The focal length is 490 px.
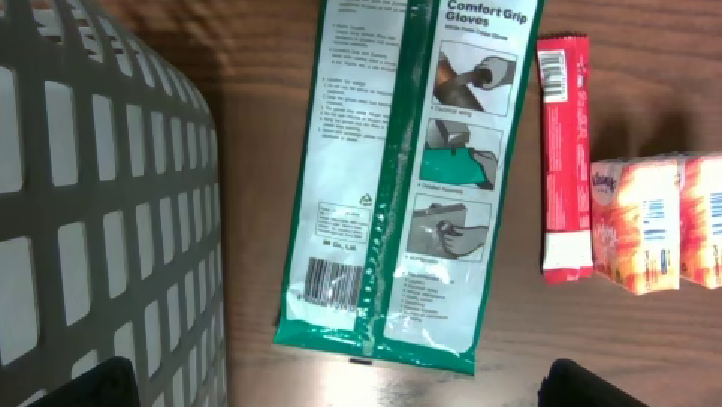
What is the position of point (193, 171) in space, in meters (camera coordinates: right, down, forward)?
(-0.090, -0.017, 0.255)

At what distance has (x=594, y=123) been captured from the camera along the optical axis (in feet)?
1.057

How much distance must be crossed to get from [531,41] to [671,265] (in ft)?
0.511

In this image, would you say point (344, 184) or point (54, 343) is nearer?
point (54, 343)

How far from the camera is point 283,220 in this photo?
0.333m

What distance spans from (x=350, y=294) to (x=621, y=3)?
0.252m

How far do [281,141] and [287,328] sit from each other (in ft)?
0.417

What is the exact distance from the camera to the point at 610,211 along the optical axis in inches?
11.53

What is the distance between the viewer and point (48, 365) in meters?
0.108

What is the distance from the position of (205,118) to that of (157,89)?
87mm

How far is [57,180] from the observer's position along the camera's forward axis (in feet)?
0.390

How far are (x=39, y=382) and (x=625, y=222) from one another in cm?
28.6

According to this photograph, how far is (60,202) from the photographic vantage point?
12.0 centimetres

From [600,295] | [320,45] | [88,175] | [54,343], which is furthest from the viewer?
[600,295]

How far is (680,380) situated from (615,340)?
5.3 centimetres

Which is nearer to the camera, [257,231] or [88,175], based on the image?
[88,175]

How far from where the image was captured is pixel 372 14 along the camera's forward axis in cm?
30.8

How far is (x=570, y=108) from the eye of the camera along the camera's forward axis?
31.2cm

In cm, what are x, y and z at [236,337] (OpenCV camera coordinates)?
(-9.0, 9.6, 34.3)

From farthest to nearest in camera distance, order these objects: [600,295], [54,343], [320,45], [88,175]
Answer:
[600,295]
[320,45]
[88,175]
[54,343]

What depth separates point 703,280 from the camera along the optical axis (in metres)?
0.281

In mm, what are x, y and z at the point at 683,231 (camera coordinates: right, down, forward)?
(181, 16, 280)
